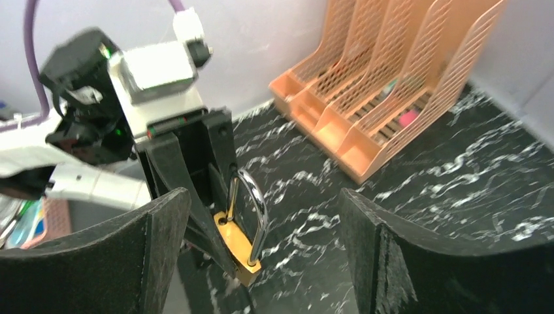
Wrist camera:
What's the 3D distance the padlock at (238, 245) to the surface at (78, 155) in millimetres? Answer in JSON.
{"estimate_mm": 221}
What's the 3D distance the surface at (83, 61) to the surface at (498, 24) in millimetres? Answer in JSON.
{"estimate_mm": 774}
What's the 3D distance the surface at (221, 105) to the surface at (242, 127) in millimetres? Answer in JSON.
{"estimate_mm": 99}
What's the 3D distance the surface at (499, 170) to the surface at (315, 21) in millimetres? Answer in JSON.
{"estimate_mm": 546}
Determine whether the padlock at (238, 245) is located at a distance greater than 100 millimetres from the camera. Answer in JSON.
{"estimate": true}
From the camera, how far is the surface at (499, 170) in millimetres? Answer in JSON.
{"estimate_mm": 594}
Taking the surface at (78, 155) as the reference, how far behind it is the surface at (315, 21) in depth in millimetres? Answer in JSON.
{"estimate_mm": 414}
Estimate the camera's range to the surface at (221, 105). Measure in millimetres. Answer in JSON.
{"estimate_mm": 820}
